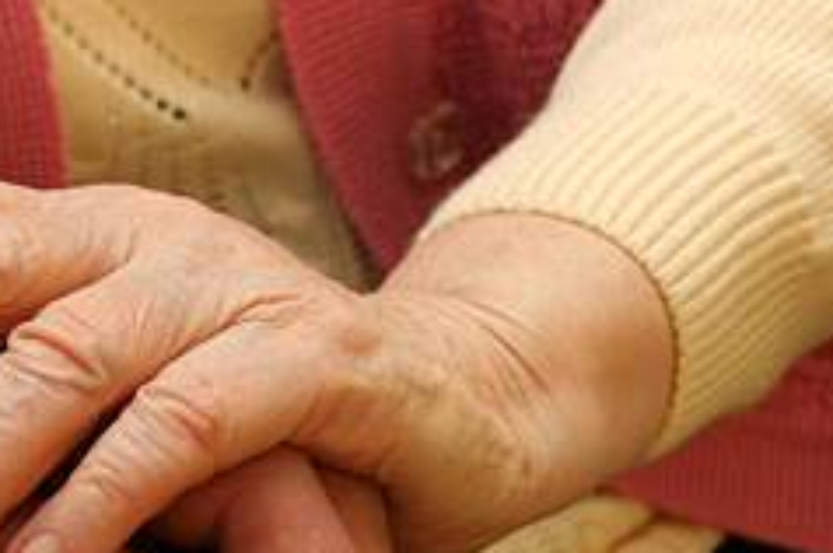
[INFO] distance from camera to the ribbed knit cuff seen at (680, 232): 29.4 inches
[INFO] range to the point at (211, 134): 32.5 inches
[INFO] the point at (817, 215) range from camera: 30.0 inches
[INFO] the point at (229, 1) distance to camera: 32.0 inches
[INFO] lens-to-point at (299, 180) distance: 33.1 inches
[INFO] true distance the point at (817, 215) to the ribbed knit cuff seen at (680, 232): 1.5 inches
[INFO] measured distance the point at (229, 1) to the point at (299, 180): 2.1 inches
